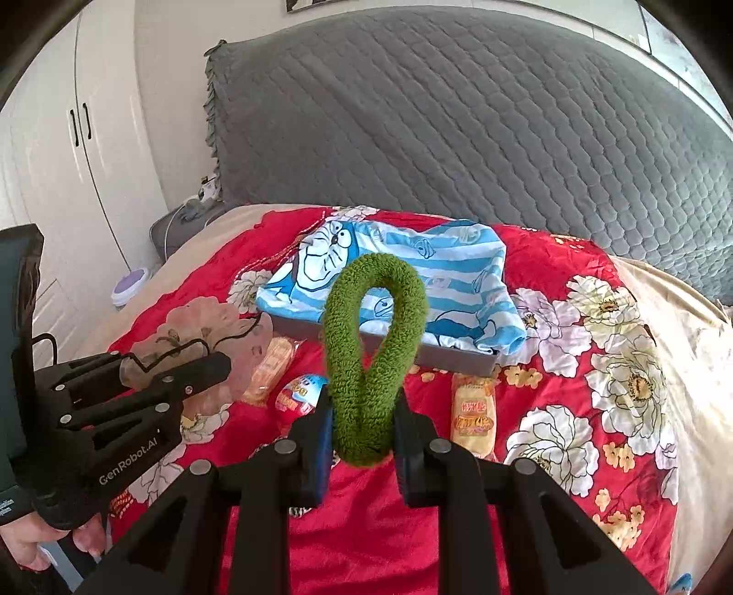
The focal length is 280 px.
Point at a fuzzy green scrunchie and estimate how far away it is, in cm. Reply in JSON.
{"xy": [362, 395], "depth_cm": 10.1}
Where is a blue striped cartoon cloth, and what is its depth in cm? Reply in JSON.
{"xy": [456, 259], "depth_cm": 41.2}
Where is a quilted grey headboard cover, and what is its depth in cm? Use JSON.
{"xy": [487, 116], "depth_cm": 45.3}
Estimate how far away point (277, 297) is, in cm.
36.9
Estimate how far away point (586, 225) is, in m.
0.489
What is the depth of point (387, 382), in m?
0.103
